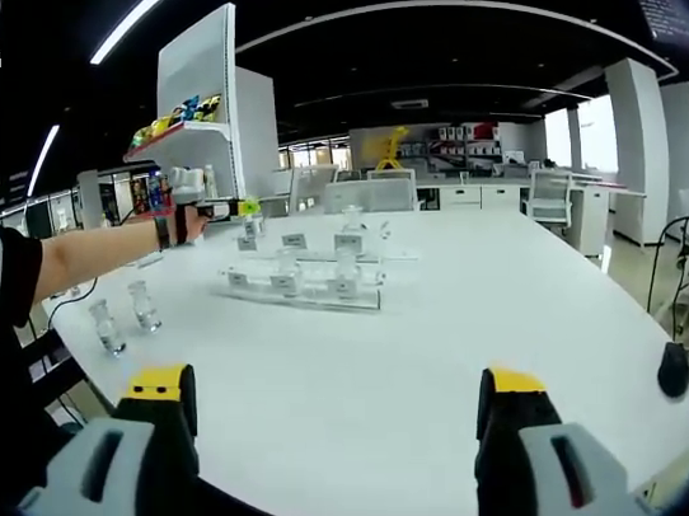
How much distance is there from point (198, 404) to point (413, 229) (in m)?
0.821

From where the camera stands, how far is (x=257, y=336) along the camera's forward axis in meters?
0.385

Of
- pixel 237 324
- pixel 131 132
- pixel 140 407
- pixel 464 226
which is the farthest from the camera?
pixel 131 132

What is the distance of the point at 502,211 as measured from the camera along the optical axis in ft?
3.490

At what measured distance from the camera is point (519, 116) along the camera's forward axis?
4.448 m

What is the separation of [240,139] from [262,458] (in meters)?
3.385

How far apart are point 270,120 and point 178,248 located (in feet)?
10.101

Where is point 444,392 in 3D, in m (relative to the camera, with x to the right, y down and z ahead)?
(0.107, 0.145, 0.248)

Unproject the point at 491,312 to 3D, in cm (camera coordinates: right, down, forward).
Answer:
(23.2, 8.8, 37.4)

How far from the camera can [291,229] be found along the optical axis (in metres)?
1.105

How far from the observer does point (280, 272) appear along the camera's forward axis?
485mm

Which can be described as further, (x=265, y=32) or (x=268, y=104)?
(x=268, y=104)

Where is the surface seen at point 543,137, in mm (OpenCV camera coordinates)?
(4549, -2627, 4372)

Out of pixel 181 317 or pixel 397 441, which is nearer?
pixel 397 441

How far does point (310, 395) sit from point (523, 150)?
21.169ft

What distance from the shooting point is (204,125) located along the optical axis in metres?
0.995

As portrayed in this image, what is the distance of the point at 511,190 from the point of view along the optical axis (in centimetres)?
210.0

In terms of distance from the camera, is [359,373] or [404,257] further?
[404,257]

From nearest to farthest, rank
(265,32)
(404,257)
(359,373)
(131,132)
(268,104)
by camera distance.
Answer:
(359,373)
(404,257)
(265,32)
(268,104)
(131,132)

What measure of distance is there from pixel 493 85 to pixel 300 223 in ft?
16.794

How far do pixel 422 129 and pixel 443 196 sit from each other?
151.20 inches

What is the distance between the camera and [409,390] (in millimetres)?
261

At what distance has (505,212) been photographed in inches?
40.18
